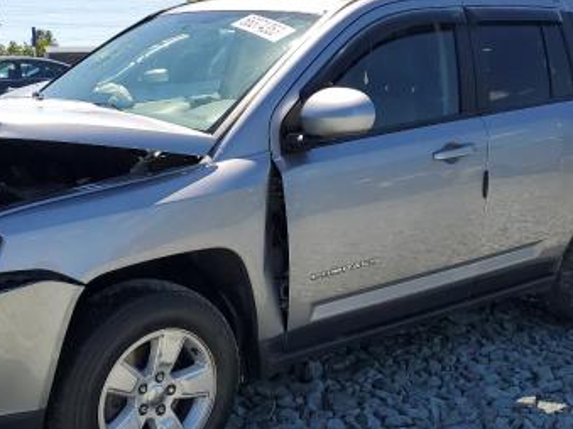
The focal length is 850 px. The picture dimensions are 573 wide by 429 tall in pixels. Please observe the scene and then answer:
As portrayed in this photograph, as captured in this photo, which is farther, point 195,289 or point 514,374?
point 514,374

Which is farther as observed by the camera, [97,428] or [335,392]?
[335,392]

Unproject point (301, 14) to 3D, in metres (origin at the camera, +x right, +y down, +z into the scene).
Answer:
(0.06, -0.87, 3.75)

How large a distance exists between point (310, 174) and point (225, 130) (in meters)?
0.37

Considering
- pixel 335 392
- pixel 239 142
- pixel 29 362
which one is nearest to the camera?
pixel 29 362

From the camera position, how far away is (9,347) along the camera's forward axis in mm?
2621

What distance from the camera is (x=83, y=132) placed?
2.93m

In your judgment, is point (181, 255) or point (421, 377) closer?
point (181, 255)

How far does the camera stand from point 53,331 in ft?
8.85

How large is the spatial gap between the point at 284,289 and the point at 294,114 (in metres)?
0.69

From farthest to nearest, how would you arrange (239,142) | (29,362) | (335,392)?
(335,392)
(239,142)
(29,362)

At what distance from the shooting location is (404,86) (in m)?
3.84

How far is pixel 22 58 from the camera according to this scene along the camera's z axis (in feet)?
59.2

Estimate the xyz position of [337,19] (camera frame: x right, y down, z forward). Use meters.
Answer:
(0.21, -0.81, 3.60)

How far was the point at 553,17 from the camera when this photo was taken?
4.68 metres

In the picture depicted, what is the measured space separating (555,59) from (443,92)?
96cm

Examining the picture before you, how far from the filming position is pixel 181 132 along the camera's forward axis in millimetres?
3159

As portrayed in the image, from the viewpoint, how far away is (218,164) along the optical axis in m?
3.13

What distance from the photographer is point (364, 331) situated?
369 cm

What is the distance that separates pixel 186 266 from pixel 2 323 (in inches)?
32.0

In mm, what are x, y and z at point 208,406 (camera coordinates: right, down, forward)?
(-291, 719, 3139)

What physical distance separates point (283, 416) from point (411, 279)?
84 centimetres

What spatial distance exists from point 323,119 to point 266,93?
303mm
